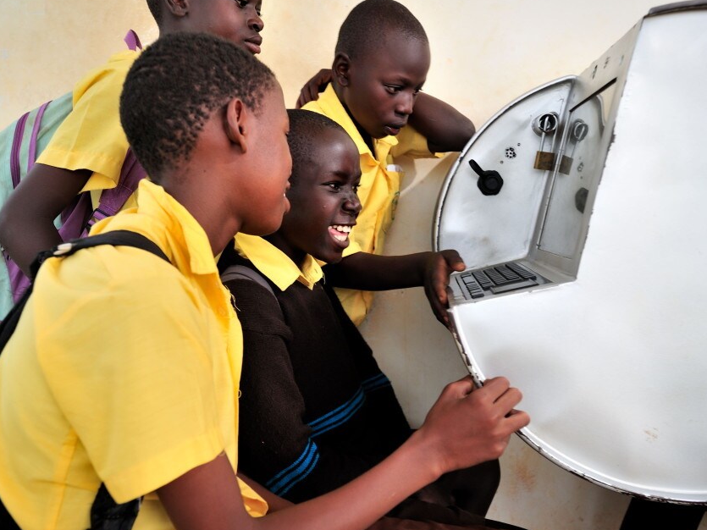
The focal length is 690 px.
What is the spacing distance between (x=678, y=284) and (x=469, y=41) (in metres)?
0.91

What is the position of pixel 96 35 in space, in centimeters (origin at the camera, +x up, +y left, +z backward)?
(60, 67, -179)

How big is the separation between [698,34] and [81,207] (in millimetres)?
933

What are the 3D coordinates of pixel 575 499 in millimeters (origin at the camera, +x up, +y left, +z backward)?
(-510, -483, -1512)

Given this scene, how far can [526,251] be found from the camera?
128cm

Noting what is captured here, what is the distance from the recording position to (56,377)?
1.88ft

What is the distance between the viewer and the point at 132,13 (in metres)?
1.77

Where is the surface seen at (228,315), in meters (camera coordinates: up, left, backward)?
(-0.06, 0.14, -0.80)

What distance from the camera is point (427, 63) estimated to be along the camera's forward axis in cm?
143

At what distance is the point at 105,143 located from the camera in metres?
1.02

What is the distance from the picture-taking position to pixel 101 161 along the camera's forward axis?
3.31ft

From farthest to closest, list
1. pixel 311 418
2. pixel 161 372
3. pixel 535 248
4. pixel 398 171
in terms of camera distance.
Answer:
1. pixel 398 171
2. pixel 535 248
3. pixel 311 418
4. pixel 161 372

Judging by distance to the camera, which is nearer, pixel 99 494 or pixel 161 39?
pixel 99 494

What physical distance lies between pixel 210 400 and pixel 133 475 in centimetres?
10

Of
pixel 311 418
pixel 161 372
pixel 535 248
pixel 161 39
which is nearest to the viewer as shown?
pixel 161 372

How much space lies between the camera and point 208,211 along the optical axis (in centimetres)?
77

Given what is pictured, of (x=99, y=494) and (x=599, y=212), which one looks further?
(x=599, y=212)

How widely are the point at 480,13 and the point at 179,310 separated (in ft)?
4.02

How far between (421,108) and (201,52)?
0.82 m

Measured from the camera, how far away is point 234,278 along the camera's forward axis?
0.96 meters

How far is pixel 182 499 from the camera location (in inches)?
23.7

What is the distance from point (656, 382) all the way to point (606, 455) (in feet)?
0.39

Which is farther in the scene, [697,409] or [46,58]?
[46,58]
